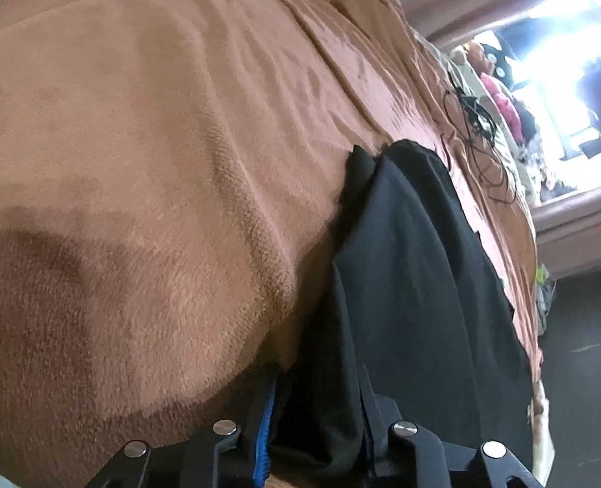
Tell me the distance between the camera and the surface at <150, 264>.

10 centimeters

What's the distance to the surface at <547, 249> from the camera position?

147 centimeters

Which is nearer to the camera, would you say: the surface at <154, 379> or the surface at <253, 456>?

the surface at <253, 456>

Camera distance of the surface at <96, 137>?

10 centimeters

